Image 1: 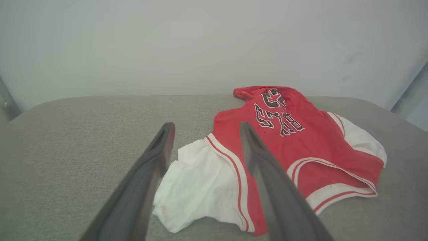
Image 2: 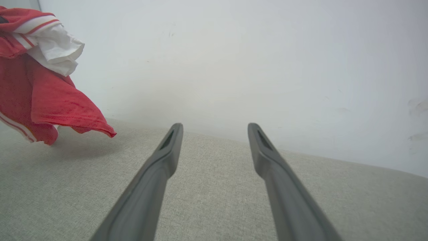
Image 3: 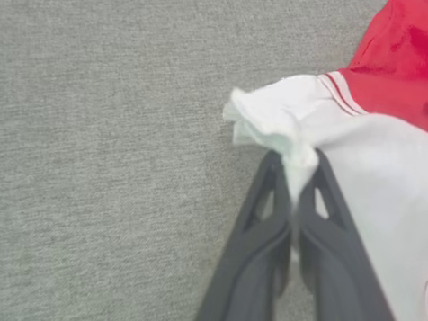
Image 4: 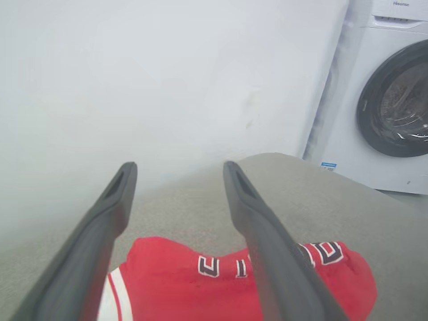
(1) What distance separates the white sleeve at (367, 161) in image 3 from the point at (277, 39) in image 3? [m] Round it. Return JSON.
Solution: {"value_m": 0.14}
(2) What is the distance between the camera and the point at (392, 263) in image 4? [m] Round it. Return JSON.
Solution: {"value_m": 0.35}
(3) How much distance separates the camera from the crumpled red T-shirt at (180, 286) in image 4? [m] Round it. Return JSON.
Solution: {"value_m": 0.24}
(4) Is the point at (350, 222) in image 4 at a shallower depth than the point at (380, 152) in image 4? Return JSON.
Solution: {"value": true}
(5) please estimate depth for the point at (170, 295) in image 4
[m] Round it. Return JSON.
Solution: {"value_m": 0.23}
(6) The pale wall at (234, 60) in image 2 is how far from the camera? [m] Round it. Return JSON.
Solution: {"value_m": 0.50}
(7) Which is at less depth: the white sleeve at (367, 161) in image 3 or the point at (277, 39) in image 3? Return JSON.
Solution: {"value": "white sleeve at (367, 161) in image 3"}
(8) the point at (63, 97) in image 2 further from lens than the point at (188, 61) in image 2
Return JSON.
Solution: {"value": false}
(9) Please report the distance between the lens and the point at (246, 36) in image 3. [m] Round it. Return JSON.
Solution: {"value_m": 0.25}
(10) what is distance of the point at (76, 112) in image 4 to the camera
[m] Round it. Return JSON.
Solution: {"value_m": 0.42}
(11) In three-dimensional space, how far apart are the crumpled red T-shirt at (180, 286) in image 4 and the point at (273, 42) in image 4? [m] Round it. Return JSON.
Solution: {"value_m": 0.70}
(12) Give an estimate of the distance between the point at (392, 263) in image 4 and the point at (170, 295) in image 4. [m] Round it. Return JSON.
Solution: {"value_m": 0.34}
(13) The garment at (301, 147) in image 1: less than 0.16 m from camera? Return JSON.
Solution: {"value": false}
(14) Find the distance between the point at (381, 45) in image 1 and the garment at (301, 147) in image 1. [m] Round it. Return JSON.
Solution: {"value_m": 0.81}
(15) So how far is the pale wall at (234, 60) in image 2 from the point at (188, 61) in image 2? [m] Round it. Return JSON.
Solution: {"value_m": 0.15}
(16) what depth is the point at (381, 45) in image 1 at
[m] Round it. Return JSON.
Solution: {"value_m": 0.70}
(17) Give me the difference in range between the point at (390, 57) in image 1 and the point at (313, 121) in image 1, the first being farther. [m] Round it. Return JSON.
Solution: {"value_m": 0.39}
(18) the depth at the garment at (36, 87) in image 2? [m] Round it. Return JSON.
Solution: {"value_m": 0.24}
